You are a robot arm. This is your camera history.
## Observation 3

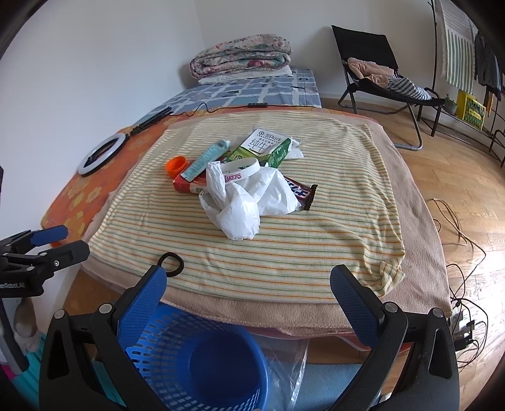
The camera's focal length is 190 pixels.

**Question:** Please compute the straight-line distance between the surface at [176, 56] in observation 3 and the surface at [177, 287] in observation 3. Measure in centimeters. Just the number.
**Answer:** 158.2

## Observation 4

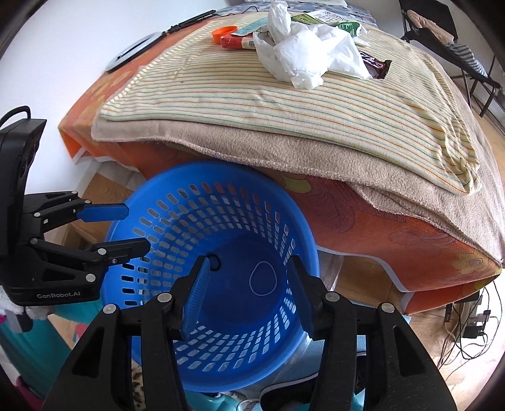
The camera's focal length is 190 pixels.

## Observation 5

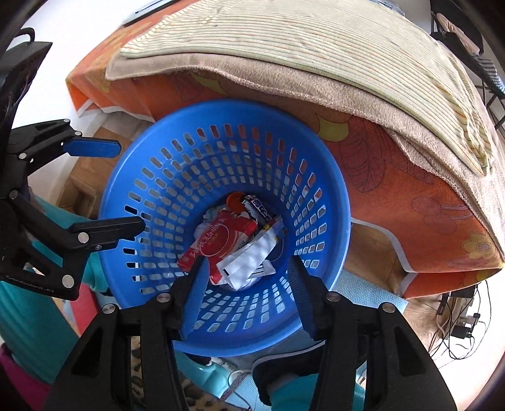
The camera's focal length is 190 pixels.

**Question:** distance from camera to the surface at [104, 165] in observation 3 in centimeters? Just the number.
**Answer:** 54.0

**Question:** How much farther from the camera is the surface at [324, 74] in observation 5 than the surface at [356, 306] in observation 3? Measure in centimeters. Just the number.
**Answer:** 4.2

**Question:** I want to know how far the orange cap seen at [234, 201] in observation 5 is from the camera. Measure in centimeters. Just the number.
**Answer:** 39.0

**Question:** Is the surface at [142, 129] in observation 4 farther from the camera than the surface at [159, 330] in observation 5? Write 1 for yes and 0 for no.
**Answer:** 1

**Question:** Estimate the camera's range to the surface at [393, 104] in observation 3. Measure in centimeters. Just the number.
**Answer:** 123.0

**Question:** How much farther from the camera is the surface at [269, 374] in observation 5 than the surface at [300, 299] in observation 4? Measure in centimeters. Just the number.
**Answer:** 18.3

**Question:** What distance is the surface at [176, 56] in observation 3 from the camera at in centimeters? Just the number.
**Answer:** 105.5

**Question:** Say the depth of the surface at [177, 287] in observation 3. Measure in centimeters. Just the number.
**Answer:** 22.1

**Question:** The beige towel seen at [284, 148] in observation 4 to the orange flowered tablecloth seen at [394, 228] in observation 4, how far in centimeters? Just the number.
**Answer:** 12.1

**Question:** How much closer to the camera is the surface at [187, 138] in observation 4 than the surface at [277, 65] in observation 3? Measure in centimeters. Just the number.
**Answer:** 88.3

